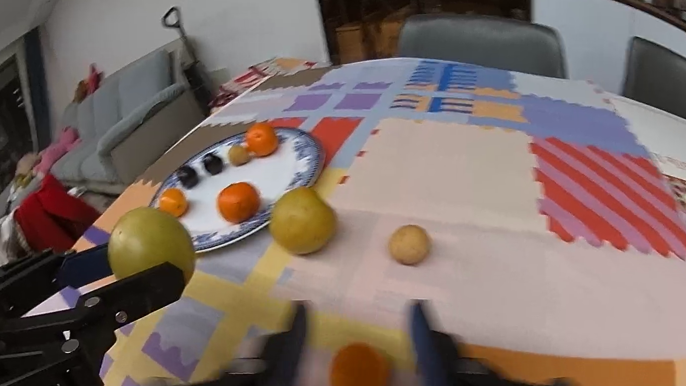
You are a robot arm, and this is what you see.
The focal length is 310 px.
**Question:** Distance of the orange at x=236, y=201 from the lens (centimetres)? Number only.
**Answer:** 24.8

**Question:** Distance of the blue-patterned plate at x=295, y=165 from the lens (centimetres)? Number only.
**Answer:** 31.9

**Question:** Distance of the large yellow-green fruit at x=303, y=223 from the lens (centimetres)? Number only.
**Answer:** 20.9

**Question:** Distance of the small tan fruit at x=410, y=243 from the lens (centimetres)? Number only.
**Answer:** 20.1

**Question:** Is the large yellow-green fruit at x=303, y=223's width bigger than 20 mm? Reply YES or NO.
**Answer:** YES

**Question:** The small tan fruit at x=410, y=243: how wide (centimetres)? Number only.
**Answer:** 2.8

